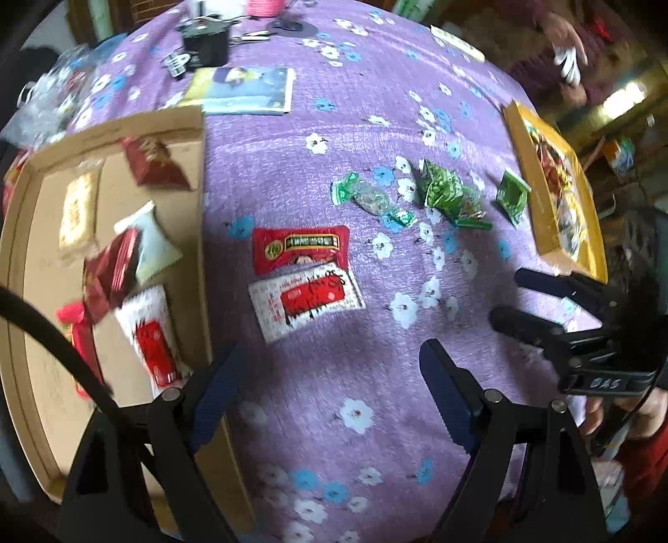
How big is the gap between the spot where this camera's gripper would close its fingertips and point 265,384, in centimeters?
6.1

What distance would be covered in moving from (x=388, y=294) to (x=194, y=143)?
8.04 inches

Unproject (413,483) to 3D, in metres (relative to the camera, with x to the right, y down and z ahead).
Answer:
(0.069, 0.175, 0.155)

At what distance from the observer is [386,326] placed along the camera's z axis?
7.24 inches

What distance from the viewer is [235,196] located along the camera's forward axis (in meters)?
0.177

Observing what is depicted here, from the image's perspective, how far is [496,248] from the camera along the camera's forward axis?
0.236 metres

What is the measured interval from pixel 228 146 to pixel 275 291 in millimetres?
129

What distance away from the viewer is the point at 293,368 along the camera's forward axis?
161mm

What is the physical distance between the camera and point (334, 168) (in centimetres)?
20.2

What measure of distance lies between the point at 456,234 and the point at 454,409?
190 millimetres

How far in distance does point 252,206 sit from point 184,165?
0.072 metres

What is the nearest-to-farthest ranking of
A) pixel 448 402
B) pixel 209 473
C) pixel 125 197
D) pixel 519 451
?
pixel 448 402 → pixel 209 473 → pixel 125 197 → pixel 519 451

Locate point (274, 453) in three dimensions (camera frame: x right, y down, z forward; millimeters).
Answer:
(-39, 122, 143)

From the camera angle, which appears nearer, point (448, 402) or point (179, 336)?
point (448, 402)

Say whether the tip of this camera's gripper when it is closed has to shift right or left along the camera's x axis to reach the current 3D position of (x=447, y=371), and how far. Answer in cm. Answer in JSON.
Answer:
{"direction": "right", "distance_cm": 4.4}

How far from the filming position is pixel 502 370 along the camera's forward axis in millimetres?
204

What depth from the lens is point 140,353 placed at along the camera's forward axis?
11.8cm

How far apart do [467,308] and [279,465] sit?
0.658ft

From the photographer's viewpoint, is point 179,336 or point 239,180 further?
point 239,180

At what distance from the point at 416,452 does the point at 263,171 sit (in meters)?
0.258

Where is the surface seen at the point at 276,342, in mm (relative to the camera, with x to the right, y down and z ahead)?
(-36, 44, 162)

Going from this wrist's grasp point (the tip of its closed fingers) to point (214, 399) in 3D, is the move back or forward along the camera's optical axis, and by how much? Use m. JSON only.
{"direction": "back", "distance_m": 0.056}

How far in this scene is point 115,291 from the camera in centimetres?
11.0

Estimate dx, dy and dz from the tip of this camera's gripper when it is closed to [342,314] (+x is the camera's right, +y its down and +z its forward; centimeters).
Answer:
(0.8, -0.7, 4.7)

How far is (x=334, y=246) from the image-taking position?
0.572 ft

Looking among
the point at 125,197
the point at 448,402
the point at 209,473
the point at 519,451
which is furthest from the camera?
the point at 519,451
